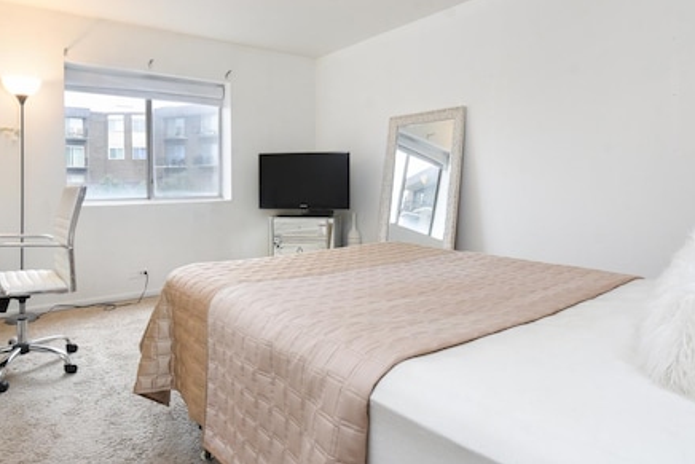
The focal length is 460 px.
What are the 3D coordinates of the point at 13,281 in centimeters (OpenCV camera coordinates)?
(-187, 28, 240)

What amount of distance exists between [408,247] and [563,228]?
1.16 metres

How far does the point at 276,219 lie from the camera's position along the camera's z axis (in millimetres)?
4598

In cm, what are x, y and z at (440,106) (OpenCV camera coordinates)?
(76, -106, 390)

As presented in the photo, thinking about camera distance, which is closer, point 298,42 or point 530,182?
point 530,182

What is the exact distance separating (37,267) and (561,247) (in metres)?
3.86

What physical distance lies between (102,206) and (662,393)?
154 inches

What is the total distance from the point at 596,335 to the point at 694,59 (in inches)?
87.9

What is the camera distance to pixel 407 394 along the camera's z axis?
0.98 m

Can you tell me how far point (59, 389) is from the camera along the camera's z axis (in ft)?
7.48

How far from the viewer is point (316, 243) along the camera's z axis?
4.57 meters

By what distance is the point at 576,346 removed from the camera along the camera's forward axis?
121 cm

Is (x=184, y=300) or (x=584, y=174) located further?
(x=584, y=174)

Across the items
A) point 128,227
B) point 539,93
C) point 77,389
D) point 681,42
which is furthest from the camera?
point 128,227

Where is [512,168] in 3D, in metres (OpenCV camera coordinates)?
(1.17, -0.48, 3.51)

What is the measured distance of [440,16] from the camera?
12.5 feet

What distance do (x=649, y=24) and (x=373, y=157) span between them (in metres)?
2.32

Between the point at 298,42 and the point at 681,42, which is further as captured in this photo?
the point at 298,42

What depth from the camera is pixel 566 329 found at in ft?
4.43

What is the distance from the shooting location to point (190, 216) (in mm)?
4297

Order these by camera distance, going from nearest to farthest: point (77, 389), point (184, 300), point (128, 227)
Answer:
1. point (184, 300)
2. point (77, 389)
3. point (128, 227)

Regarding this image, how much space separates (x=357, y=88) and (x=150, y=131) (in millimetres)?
2090

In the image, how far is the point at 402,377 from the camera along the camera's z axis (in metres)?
1.02
